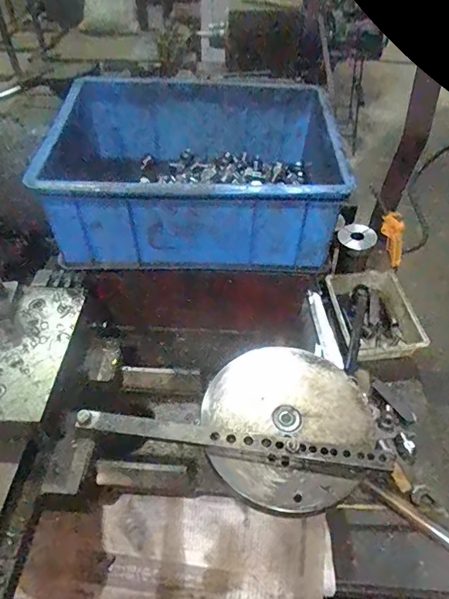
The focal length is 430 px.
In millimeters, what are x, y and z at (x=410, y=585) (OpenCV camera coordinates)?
(220, 338, 512)

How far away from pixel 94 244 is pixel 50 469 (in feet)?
0.964

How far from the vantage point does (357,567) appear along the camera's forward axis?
526 mm

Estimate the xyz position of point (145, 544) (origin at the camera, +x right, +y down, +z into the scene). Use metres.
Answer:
(-0.094, 0.292, 0.516)

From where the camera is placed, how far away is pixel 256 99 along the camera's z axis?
0.746 m

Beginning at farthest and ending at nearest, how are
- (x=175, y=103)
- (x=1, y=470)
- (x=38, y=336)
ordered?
1. (x=175, y=103)
2. (x=38, y=336)
3. (x=1, y=470)

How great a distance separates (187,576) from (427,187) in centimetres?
241.3

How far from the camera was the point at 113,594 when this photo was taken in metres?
0.504

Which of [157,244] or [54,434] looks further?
[157,244]

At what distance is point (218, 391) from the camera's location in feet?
1.684

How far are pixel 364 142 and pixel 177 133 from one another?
218.1 centimetres

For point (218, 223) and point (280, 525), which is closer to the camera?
point (280, 525)

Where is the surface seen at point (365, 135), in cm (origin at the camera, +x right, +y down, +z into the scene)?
(87.0, -101.3, 267.6)

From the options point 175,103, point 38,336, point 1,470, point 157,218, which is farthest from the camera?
point 175,103

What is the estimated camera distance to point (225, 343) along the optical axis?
0.757m

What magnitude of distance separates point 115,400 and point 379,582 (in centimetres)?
38.5

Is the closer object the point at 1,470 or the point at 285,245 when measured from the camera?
the point at 1,470

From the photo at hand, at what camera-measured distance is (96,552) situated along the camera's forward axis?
0.520 m

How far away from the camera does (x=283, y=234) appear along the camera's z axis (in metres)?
0.585

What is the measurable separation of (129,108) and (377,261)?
56.6cm

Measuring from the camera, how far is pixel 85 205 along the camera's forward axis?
54.0 cm

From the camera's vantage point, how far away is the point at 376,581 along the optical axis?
1.697ft

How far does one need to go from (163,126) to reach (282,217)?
14.29 inches
